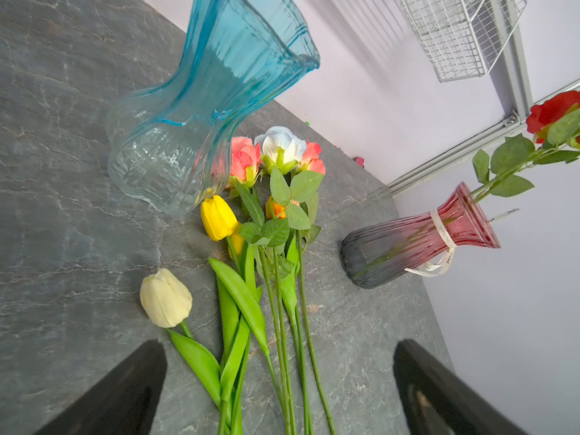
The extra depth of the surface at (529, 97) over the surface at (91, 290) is 45.9 cm.
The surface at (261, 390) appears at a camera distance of 25.4 cm.
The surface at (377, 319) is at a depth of 47.4 cm.
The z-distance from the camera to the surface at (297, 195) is 34.8 cm.
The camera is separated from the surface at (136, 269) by 21.1 cm.
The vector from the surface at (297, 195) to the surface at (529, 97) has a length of 70.1 cm.
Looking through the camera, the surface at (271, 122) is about 48.5 cm away.
